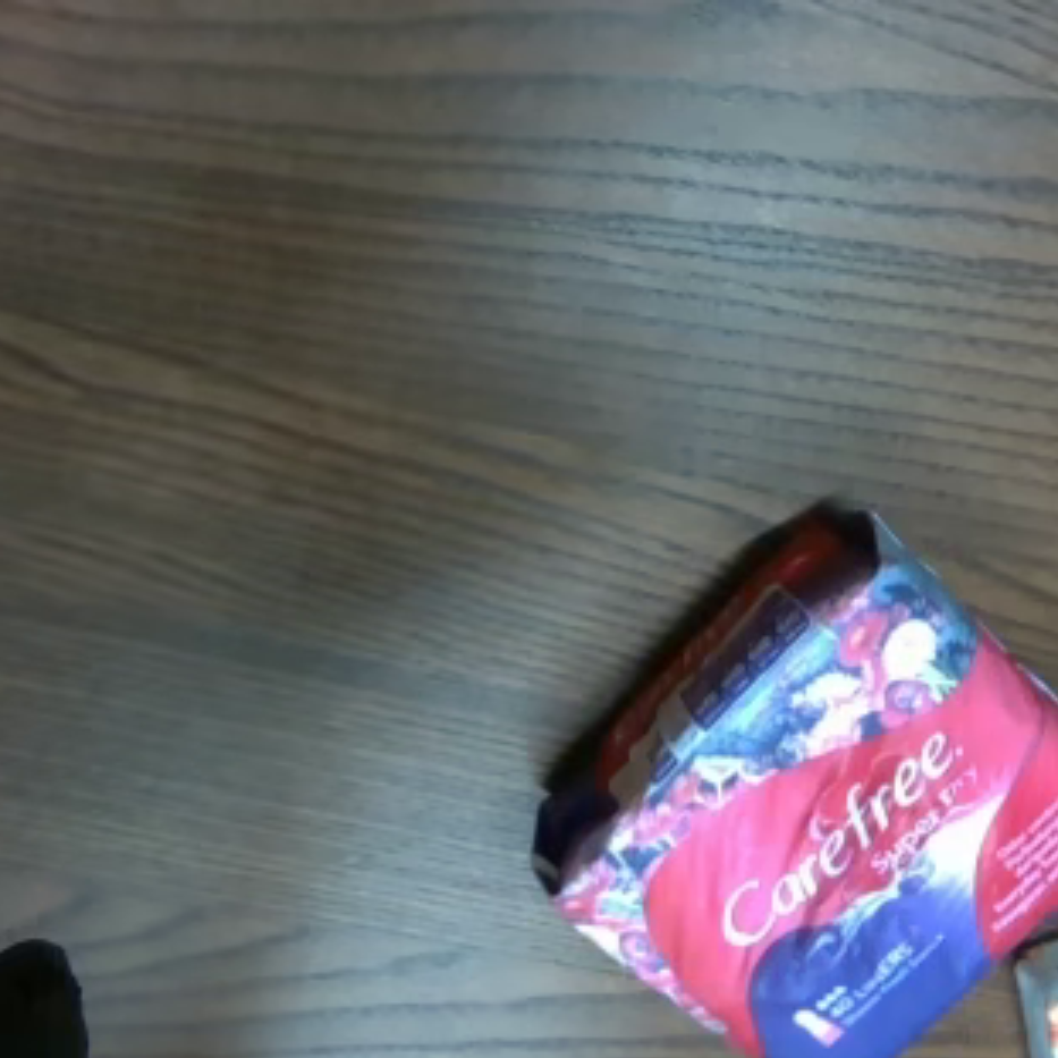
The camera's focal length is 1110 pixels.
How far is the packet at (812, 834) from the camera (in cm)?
29.2
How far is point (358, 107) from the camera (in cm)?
26.5
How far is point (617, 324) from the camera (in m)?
0.290
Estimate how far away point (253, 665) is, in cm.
30.9
